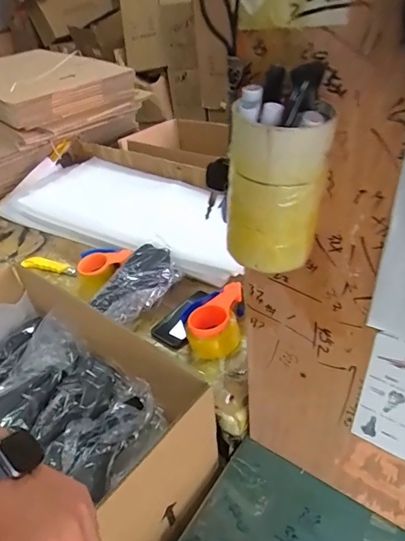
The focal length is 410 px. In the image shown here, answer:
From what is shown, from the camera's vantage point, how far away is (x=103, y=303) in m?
0.834

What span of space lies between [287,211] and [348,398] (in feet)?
1.006

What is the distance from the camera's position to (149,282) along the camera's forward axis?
873 millimetres

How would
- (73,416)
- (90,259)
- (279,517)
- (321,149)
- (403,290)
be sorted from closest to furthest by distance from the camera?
1. (321,149)
2. (403,290)
3. (279,517)
4. (73,416)
5. (90,259)

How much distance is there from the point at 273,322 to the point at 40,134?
42.34 inches

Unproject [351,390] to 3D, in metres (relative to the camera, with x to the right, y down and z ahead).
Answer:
(0.187, 0.150, 0.507)

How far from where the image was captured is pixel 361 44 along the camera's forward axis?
11.80 inches

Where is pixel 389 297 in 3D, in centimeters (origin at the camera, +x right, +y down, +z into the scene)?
(18.5, 2.7, 40.0)

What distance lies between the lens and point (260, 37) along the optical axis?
13.51 inches

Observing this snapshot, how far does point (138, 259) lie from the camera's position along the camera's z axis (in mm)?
917

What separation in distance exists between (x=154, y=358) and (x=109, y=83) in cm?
97.9

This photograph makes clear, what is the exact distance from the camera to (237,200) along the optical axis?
13.56 inches

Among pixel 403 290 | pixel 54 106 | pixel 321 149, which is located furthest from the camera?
pixel 54 106

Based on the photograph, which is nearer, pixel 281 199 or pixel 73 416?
pixel 281 199

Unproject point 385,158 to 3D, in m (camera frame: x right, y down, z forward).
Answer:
(0.148, -0.091, 0.328)

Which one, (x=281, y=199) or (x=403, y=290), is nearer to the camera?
(x=281, y=199)

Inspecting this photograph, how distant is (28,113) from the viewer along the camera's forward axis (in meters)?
1.256

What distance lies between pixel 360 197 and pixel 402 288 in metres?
0.100

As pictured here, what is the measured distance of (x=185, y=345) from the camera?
2.666ft

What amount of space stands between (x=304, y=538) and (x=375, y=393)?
0.950 ft

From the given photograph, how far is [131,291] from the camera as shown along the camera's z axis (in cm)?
85.8

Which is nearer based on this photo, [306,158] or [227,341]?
[306,158]

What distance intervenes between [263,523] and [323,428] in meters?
0.189
